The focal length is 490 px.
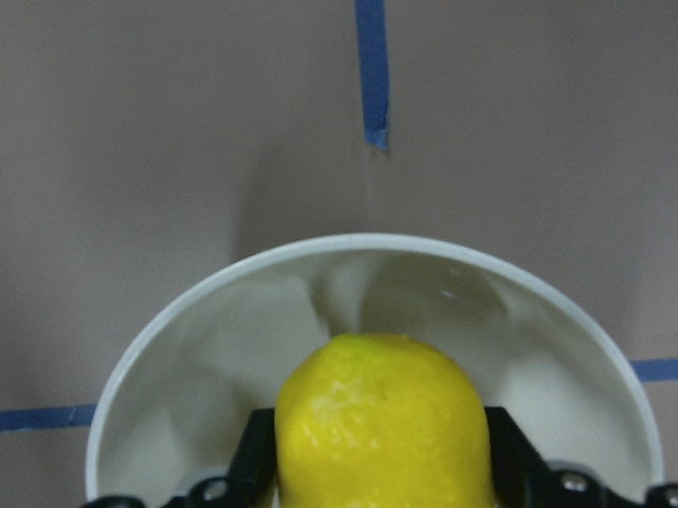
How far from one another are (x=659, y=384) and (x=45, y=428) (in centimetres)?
25.4

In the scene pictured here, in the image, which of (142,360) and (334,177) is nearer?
(142,360)

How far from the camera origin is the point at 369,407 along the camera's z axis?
128 millimetres

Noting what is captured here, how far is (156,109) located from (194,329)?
7.9 cm

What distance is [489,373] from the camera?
194 mm

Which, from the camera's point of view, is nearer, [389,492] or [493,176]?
[389,492]

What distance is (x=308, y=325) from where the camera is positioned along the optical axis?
0.631 ft

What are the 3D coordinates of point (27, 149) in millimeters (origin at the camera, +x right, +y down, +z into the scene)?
(-115, -38, 180)

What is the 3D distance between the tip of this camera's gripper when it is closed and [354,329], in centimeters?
4.3

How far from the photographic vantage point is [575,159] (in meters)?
0.174

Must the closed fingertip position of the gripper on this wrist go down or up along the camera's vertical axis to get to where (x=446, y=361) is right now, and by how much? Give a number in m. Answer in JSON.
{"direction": "up", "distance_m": 0.026}

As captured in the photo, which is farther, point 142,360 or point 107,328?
point 107,328

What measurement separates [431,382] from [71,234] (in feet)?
0.473

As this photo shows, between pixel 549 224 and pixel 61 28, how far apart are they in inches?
7.28

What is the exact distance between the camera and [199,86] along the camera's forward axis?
172mm

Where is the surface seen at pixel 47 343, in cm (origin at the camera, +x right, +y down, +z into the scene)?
(-11.9, 3.6, 19.9)

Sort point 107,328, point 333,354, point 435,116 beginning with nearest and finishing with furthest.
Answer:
1. point 333,354
2. point 435,116
3. point 107,328

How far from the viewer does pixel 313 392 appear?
133 mm

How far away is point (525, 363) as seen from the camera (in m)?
0.191

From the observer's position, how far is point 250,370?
0.634ft

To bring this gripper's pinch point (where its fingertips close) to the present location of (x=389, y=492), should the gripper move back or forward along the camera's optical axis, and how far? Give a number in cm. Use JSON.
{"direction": "back", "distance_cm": 4.2}

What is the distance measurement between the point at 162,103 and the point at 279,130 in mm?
42

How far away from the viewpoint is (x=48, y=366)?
20.2 centimetres

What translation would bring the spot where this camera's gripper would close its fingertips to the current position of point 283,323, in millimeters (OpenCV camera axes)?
(-34, -31, 32)

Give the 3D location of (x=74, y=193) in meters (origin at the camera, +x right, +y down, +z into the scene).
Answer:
(-0.099, -0.023, 0.183)

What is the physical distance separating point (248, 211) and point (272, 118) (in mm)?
35

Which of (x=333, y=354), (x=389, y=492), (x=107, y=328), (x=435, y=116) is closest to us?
(x=389, y=492)
